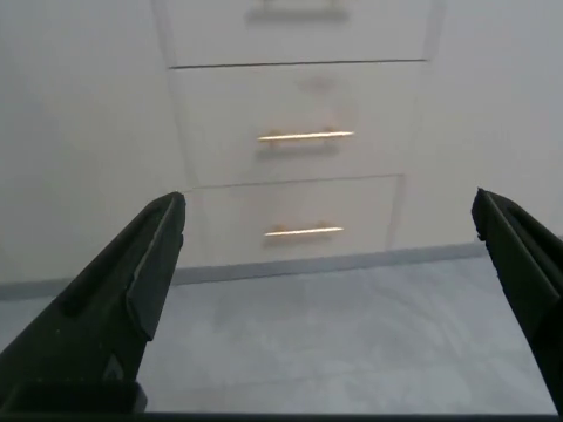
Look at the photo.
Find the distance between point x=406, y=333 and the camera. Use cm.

83.3

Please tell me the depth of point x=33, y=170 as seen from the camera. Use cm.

67.3

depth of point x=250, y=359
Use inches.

31.5

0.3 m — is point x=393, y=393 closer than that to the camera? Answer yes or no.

No

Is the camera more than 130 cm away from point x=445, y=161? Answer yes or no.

No

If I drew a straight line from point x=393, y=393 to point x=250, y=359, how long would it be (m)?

0.298

